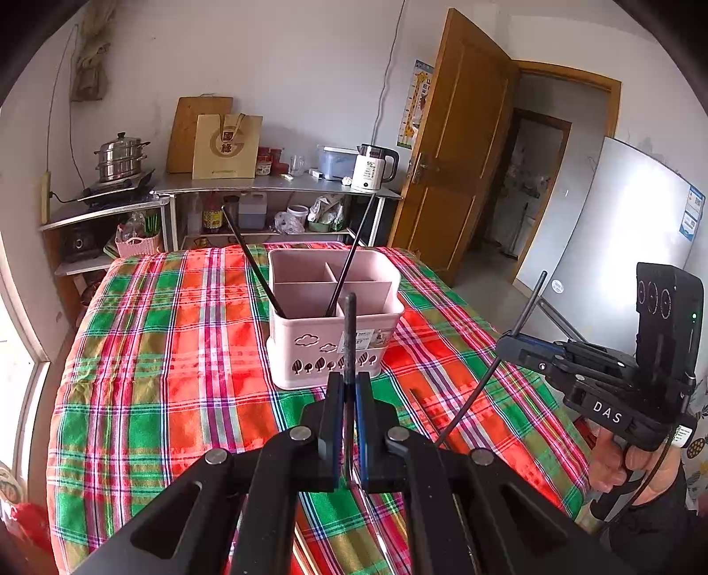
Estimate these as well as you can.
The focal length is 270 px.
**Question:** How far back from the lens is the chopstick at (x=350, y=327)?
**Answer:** 5.0 inches

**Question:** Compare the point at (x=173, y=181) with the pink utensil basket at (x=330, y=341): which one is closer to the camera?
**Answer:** the pink utensil basket at (x=330, y=341)

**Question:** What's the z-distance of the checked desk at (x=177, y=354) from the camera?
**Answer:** 12.3 inches

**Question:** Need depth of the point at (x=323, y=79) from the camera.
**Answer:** 44.6 inches

